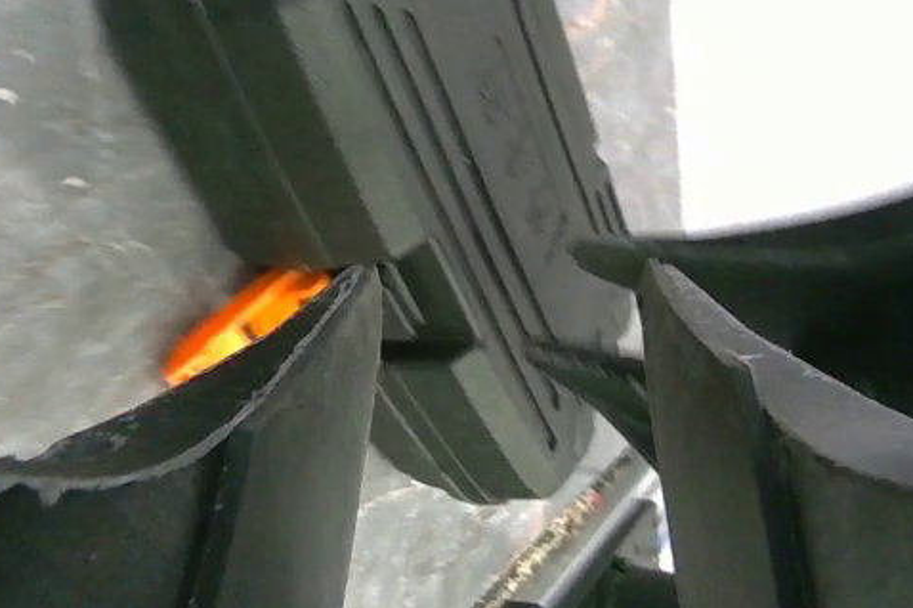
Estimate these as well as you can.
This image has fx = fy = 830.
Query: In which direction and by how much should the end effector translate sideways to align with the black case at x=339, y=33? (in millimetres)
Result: 40 left
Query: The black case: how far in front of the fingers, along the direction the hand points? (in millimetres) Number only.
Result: 68
